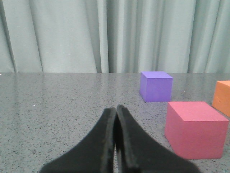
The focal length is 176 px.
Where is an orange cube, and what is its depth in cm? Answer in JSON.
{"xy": [222, 97], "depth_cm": 37.0}
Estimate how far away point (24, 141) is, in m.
0.272
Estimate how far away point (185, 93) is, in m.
0.481
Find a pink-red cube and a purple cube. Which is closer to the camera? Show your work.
Pink-red cube: pixel (196, 129), depth ≈ 22.7 cm
Purple cube: pixel (156, 86), depth ≈ 40.7 cm
Comparison: 22.7 < 40.7
Closer to the camera: pink-red cube
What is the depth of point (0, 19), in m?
0.587
